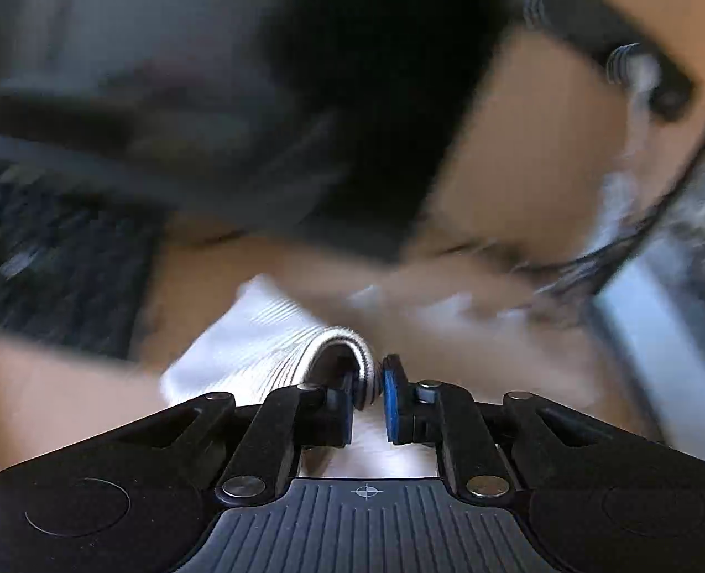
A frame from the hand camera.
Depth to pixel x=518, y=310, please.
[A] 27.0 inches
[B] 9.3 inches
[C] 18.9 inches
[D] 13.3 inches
C
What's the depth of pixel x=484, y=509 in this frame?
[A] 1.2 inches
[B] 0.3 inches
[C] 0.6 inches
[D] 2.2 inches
D
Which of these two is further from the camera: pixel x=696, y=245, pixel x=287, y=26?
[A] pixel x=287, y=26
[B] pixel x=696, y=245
B
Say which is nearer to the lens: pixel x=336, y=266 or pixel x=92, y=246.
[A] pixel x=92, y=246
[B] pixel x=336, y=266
A
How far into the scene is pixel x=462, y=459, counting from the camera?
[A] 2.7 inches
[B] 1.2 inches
A
